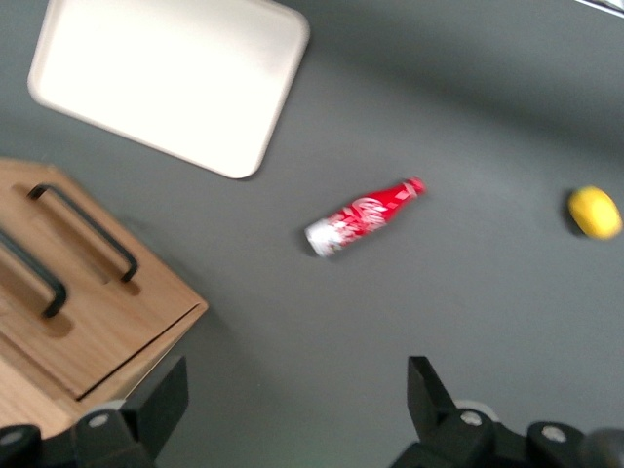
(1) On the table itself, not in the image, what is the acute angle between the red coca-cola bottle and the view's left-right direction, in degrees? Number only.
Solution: 30
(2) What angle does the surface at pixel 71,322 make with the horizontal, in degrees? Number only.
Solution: 89
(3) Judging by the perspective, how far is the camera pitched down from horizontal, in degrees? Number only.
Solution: 84
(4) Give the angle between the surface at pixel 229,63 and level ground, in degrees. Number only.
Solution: 0
